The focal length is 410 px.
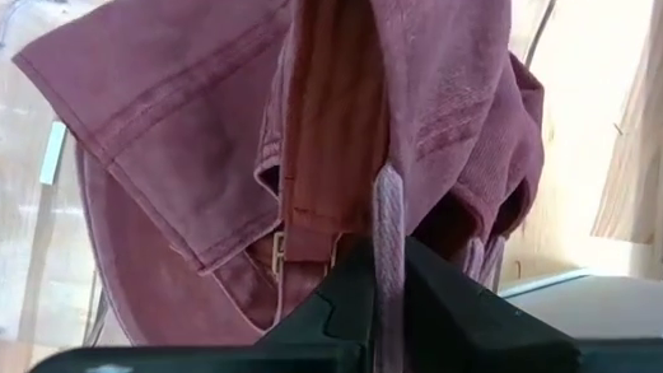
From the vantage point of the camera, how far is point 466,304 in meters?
0.067

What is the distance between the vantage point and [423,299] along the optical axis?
0.079 m

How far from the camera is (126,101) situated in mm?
149

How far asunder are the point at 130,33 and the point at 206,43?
2.7 centimetres

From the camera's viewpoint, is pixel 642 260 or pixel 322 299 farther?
pixel 642 260

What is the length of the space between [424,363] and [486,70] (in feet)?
0.254

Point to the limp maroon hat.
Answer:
(328, 113)

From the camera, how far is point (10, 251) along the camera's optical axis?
0.917 ft

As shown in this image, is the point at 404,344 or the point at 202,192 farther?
the point at 202,192

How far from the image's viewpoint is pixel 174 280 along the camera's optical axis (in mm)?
167

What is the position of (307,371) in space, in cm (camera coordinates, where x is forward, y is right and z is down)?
(3.6, -0.2, 1.6)

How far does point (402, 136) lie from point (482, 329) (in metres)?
0.043

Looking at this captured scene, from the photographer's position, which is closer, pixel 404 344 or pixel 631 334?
pixel 404 344

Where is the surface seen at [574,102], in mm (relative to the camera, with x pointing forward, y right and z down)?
(258, 157, -54)

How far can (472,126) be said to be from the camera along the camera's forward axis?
0.362ft

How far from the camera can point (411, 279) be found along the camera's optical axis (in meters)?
0.085

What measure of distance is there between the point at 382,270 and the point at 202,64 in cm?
11.0

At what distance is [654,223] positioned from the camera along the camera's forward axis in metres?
0.249
